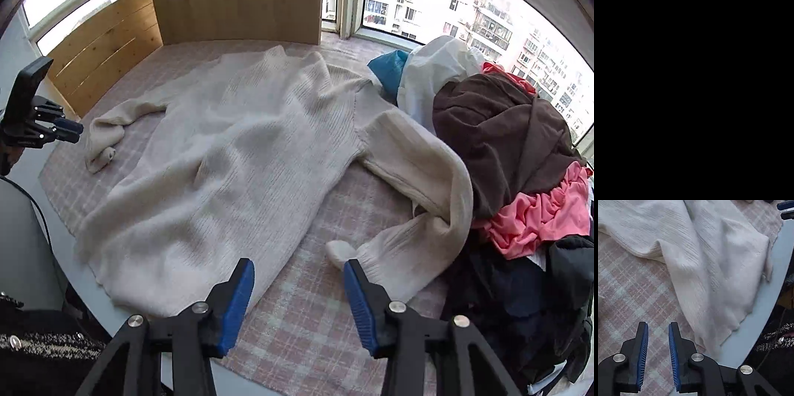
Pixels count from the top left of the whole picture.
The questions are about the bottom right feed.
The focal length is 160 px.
The cream knit sweater located at [651, 212] vs the pink plaid cloth located at [609, 275]: is the first one nearer the camera? (Y/N) Answer: N
What is the direct line distance between the pink plaid cloth located at [609, 275] and the cream knit sweater located at [651, 212]? Round it. Answer: approximately 5 inches
Which is further off, the spot at [772, 272] or the spot at [656, 247]? Answer: the spot at [772, 272]
Tell me how far into the scene the spot at [603, 213] sits, measured from the camera. Round it. Answer: approximately 8 inches
The spot at [696, 365] is it farther from camera than the spot at [697, 275]? (Y/N) Answer: N
Where along the depth axis is the spot at [732, 222], counting from the camera? Round it. Answer: approximately 13 inches
From the camera, how far is the spot at [718, 357]? Round it. Answer: approximately 9 inches
Give me the direct distance from the spot at [656, 247] to the spot at [772, 272]. Round it. Answer: approximately 10 inches
